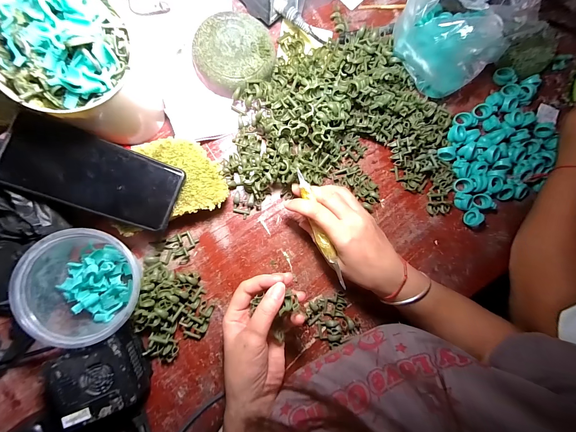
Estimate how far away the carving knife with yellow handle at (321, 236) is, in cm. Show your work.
Edge pixels: (296, 170), (344, 289)
Physical size ≈ 15.0 cm
Apparent size = √((344 - 296)² + (289 - 170)²) = 128 px
Focal length ≈ 260 px
Depth = focal length × physical size / apparent size = 260 × 15.0 / 128 = 30.5 cm
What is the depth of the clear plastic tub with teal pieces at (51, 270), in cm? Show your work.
Edge pixels: (8, 288), (140, 288)
Physical size ≈ 14.5 cm
Apparent size = 140 - 8 = 132 px
Depth = focal length × physical size / apparent size = 260 × 14.5 / 132 = 28.6 cm
